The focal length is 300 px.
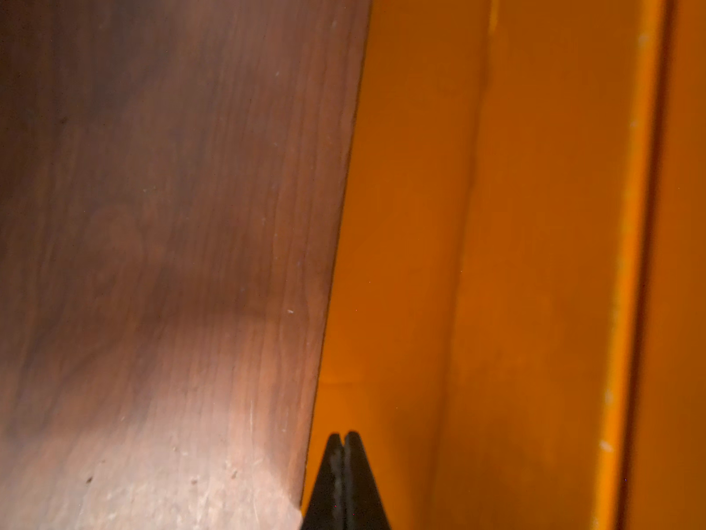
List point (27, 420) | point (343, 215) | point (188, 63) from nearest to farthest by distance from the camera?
point (27, 420) < point (188, 63) < point (343, 215)

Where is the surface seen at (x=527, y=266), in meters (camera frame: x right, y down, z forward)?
(0.042, 0.000, 0.073)

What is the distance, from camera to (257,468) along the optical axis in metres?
0.136

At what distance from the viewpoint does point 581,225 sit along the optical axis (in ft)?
0.211

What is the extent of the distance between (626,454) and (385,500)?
7.7 cm

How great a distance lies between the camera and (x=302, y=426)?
0.489 feet

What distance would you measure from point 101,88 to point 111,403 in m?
0.105

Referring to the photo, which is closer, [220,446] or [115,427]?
[115,427]

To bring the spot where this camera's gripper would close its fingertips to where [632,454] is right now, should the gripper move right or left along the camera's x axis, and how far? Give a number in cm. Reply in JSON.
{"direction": "right", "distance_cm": 5.6}

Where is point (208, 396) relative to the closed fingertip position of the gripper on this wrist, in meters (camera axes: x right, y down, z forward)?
(-0.059, 0.000, 0.029)

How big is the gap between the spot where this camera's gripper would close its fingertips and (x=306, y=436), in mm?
67

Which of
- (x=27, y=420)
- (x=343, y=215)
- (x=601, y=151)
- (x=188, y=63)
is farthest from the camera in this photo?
(x=343, y=215)

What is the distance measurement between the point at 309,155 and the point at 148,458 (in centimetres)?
13.8

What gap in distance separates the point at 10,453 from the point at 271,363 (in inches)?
3.41

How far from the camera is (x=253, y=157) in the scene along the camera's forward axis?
5.21 inches

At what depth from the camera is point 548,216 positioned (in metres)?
0.069

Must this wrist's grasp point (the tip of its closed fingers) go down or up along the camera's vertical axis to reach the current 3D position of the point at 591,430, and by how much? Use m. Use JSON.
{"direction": "up", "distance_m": 0.021}

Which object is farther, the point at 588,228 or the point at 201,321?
the point at 201,321

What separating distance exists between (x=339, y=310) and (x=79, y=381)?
0.101 metres

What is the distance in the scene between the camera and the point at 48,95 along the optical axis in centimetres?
9.5

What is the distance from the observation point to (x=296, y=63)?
14.3 centimetres

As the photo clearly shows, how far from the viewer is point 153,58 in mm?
111

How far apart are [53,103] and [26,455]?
0.108m

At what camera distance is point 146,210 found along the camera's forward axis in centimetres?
11.0

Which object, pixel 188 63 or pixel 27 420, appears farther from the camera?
pixel 188 63

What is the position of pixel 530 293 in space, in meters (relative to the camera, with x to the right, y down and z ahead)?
(0.042, 0.007, 0.071)

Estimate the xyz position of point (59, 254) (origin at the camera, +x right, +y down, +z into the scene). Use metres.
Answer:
(-0.098, -0.003, 0.097)
